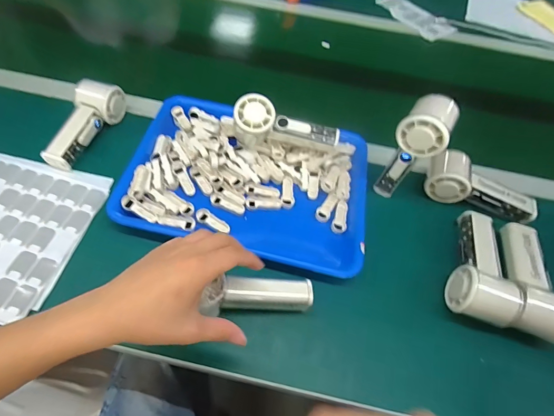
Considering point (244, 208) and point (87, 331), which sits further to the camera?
point (244, 208)

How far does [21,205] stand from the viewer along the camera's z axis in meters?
0.415

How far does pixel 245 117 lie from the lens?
45.3cm

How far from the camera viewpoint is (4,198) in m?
0.414

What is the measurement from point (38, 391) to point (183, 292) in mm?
513

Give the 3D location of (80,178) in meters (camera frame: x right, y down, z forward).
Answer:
(-0.285, -0.043, 0.452)

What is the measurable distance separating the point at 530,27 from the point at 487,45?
0.467 ft

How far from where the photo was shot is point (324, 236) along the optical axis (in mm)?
463

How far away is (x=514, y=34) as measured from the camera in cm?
84.4

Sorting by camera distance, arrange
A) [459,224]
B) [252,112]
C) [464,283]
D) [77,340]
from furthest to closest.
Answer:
1. [459,224]
2. [252,112]
3. [464,283]
4. [77,340]

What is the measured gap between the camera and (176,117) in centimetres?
52.0

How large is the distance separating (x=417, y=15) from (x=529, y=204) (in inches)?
22.98

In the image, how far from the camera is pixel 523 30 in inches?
33.98

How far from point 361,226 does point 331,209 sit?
1.92 inches

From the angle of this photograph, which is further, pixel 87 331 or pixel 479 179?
pixel 479 179

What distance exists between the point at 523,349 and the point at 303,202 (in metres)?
0.319

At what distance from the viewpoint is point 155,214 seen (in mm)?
431

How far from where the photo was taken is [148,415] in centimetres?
46.8

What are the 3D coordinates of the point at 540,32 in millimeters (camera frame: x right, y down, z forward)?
(630, -424, 863)

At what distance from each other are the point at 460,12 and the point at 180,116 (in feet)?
2.657

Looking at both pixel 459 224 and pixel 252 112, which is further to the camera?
pixel 459 224

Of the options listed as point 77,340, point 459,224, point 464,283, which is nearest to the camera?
point 77,340

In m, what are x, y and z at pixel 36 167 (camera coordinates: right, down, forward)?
(-0.355, -0.060, 0.453)
